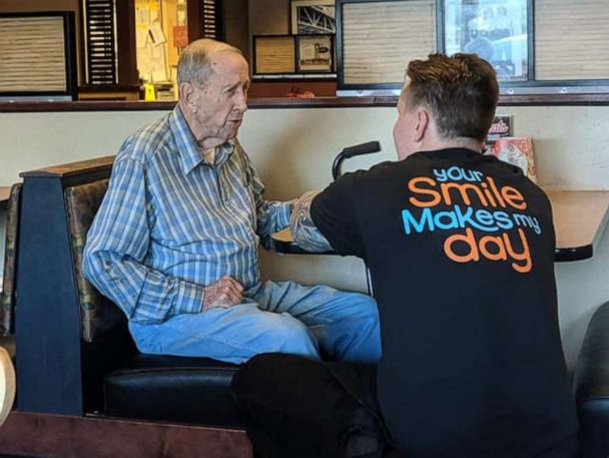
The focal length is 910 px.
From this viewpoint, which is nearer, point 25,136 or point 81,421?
point 81,421

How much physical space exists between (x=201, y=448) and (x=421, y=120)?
102cm

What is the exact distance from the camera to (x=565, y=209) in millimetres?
2512

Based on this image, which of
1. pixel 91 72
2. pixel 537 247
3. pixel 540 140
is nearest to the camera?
pixel 537 247

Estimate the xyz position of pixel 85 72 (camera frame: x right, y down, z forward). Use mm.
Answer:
(-1748, -1248, 7293)

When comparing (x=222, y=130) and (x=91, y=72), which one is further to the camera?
(x=91, y=72)

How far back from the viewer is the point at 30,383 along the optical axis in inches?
90.2

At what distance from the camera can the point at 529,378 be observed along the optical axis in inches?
60.6

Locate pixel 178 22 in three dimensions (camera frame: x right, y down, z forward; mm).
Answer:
(-1166, -1914, 8469)

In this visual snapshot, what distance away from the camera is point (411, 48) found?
309 centimetres

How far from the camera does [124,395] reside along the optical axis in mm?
2225

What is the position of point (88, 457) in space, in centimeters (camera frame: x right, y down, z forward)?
(-55, 58, 233)

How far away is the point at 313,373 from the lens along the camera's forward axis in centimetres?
183

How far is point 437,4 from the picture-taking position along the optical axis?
303cm

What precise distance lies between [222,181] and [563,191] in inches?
44.9

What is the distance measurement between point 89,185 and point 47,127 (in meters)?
1.06

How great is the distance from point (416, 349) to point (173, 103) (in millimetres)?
1839

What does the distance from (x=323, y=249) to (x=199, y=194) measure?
0.36m

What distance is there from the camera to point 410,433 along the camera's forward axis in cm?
158

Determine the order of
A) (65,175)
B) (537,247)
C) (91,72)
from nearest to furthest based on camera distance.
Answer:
(537,247) < (65,175) < (91,72)

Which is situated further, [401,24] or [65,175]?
[401,24]

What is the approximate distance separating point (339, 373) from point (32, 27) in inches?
87.1

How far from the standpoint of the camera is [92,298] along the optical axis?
2.23m
